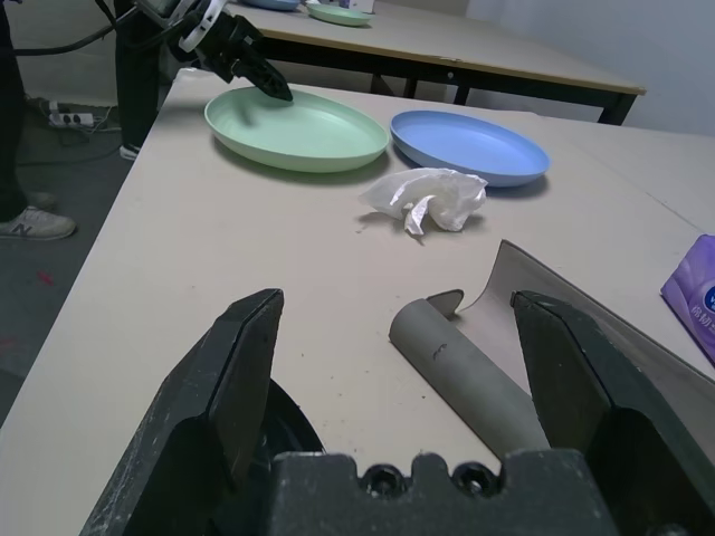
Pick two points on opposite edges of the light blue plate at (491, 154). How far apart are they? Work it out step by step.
Real size ≈ 18.3 cm
Edge pixels: (392, 125), (545, 170)
Apparent size = √((545 - 392)² + (170 - 125)²) = 159 px
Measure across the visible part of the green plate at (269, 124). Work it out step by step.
Real size ≈ 18.0 cm
Edge pixels: (205, 108), (382, 152)
Apparent size = √((382 - 205)² + (152 - 108)²) = 182 px
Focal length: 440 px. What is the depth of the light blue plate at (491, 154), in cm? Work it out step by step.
Depth = focal length × real size / apparent size = 440 × 18.3 / 159 = 50.6 cm
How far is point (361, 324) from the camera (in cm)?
26.2
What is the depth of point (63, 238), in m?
1.37
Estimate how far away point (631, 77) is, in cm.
166.9
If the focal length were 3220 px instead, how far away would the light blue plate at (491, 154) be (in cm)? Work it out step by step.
Depth = focal length × real size / apparent size = 3220 × 18.3 / 159 = 370.6 cm
